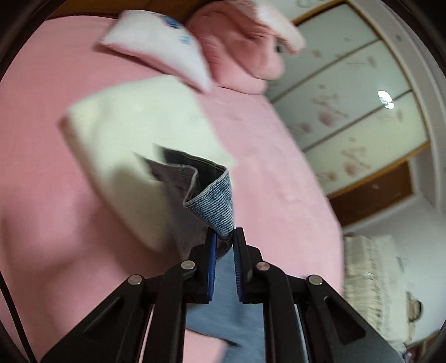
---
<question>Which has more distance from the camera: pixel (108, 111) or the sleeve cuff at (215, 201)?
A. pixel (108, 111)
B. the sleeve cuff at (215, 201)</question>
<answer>A</answer>
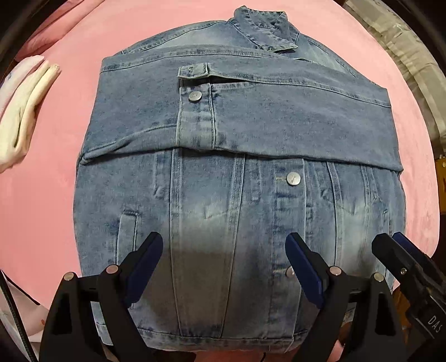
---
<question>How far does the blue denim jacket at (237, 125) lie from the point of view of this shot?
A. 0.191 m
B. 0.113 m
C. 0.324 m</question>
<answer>A</answer>
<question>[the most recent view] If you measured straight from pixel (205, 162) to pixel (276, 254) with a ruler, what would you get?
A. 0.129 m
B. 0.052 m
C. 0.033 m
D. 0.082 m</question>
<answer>A</answer>
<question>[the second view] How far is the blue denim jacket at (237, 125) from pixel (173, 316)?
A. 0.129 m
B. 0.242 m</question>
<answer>B</answer>
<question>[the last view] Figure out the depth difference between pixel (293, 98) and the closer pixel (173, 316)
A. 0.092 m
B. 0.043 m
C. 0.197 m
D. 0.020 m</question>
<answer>B</answer>
